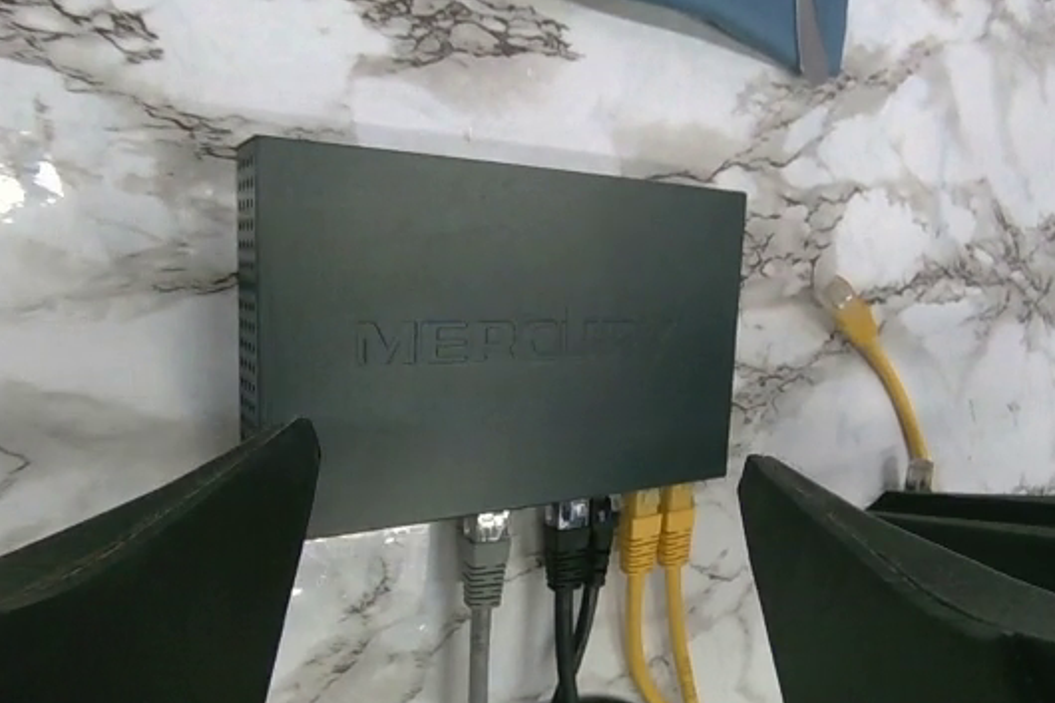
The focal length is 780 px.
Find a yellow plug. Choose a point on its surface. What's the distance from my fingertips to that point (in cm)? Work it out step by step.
Where the fingertips would meet: pixel (521, 474), depth ≈ 14.9 cm
Yellow plug: pixel (639, 510), depth ≈ 26.7 cm
Ahead = object depth - fingertip depth = 26.7 - 14.9 = 11.8 cm
Right of the fingertips ≈ 3.6 cm
Down from the fingertips ≈ 2.7 cm
Straight-line distance = √(ahead² + right² + down²) = √(11.8² + 3.6² + 2.7²) = 12.6 cm
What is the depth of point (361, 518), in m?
0.204
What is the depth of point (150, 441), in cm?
19.8
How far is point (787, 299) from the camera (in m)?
0.317
